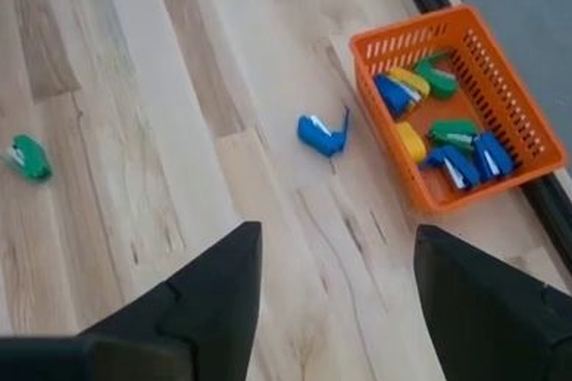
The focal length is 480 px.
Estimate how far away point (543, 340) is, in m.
0.060
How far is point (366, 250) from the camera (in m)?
0.368
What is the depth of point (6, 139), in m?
0.388
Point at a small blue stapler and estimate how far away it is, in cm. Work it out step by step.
Pixel: (324, 134)
Endpoints: (299, 138), (347, 131)
Span in pixels = √((347 - 299)² + (138 - 131)²) = 49 px
True span ≈ 4.0 cm
Depth = focal length · true span / span in pixels = 480 · 4.0 / 49 = 39.2 cm
